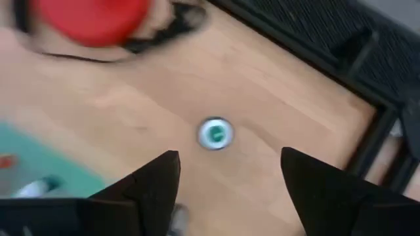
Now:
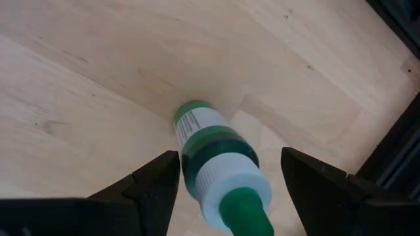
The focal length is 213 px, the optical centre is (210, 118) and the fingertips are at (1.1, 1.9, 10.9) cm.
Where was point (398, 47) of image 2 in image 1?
[340, 90]
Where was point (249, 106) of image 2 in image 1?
[247, 124]
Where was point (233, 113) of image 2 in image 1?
[238, 128]
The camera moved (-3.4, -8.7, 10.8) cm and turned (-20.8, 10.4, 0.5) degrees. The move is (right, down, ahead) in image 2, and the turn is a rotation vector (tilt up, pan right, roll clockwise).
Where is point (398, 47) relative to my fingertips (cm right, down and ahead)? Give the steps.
Same point in image 1: (340, 90)
Lens distortion: small
With the camera's turn undone = (340, 90) rotated by (20.8, -10.4, -0.5) degrees = (303, 9)
Parallax in x = 303 − 398 = -95 px
Pixels from centre = 303 − 210 = 93 px
Depth = (focal length × move right − pixels from centre × move ahead) / parallax = (213 × (-3.4) − 93 × 10.8) / (-95) = (-724.2 − 1004.4) / (-95) = -1728.6 / (-95) = 18.2 cm
Right of the camera ≈ 16.3 cm
Down from the camera ≈ -6.2 cm
From the fingertips = (right, down, depth) − fingertips = (16.3, -6.2, 18.2) − (1.1, 1.9, 10.9) = (15.2, -8.1, 7.3) cm
Between the fingers? no
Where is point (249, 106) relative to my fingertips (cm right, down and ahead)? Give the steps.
Same point in image 1: (247, 124)
Lens distortion: small
With the camera's turn undone = (247, 124) rotated by (20.8, -10.4, -0.5) degrees = (208, 44)
Parallax in y = 44 − 106 = -62 px
Pixels from centre = 44 − 118 = -74 px
Depth = (focal length × move down − pixels from centre × move ahead) / parallax = (213 × (-8.7) − (-74) × 10.8) / (-62) = (-1853.1 − (-799.2)) / (-62) = -1053.9 / (-62) = 17.0 cm
Right of the camera = (x − centre x) × depth / focal length = (249 − 210) × 17.0 / 213 = 3.1 cm
Down from the camera = (y − centre y) × depth / focal length = (106 − 118) × 17.0 / 213 = -1.0 cm
From the fingertips = (right, down, depth) − fingertips = (3.1, -1.0, 17.0) − (1.1, 1.9, 10.9) = (2.0, -2.9, 6.1) cm
Between the fingers? no
